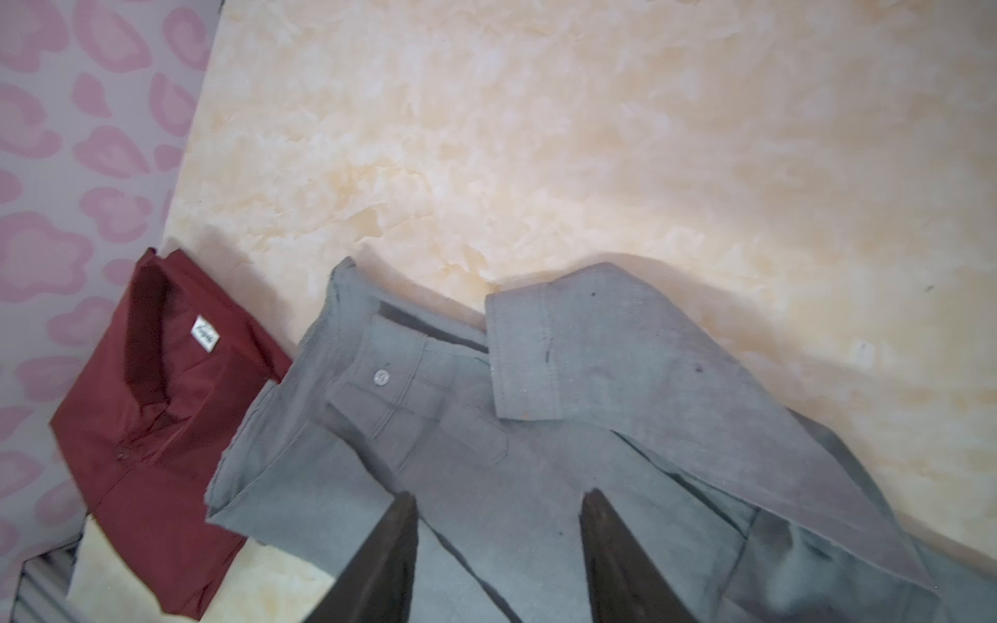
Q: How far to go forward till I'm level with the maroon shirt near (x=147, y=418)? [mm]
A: 207 millimetres forward.
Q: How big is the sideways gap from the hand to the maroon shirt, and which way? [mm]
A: Estimate: 343 millimetres left.
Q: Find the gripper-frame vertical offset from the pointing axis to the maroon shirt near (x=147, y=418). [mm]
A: You'd move 156 millimetres down.
